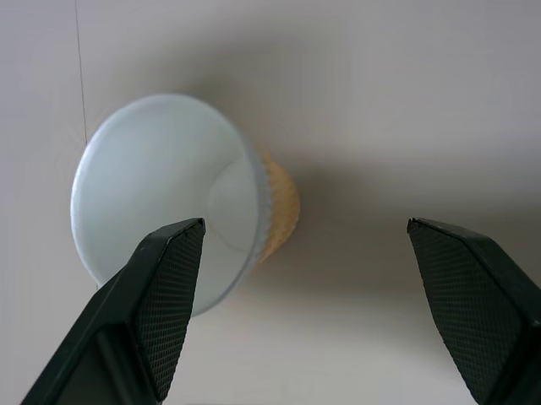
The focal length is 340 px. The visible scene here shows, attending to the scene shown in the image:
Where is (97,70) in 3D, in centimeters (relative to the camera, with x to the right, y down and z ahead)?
(-12.1, -9.4, 23.2)

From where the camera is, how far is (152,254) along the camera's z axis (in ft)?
0.23

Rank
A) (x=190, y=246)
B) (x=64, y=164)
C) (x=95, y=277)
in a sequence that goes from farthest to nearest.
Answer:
1. (x=64, y=164)
2. (x=95, y=277)
3. (x=190, y=246)

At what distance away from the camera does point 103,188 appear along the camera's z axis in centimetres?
12.6

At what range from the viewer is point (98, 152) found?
0.392ft

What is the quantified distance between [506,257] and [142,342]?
7.6cm

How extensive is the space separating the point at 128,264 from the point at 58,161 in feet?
0.74

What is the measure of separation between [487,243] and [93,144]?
4.88 inches

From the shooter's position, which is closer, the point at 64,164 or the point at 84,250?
the point at 84,250

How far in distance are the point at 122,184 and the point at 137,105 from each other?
0.106 ft

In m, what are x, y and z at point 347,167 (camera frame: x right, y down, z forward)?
(0.039, -0.019, 0.170)

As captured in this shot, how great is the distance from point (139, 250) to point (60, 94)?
23.2 centimetres

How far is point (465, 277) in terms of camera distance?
0.07 metres

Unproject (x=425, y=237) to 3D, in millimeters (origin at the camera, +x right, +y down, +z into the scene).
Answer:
(43, 9, 93)

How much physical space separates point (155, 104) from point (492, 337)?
0.376ft

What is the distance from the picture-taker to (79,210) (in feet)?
0.40

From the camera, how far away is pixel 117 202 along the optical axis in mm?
129

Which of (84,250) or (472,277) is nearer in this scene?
(472,277)

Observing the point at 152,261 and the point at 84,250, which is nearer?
the point at 152,261

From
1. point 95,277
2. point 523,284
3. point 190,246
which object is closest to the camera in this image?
point 523,284

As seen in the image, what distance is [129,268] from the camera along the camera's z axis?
0.223 feet

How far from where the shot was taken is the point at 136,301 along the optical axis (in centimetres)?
6.0

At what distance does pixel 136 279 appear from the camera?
0.07 metres
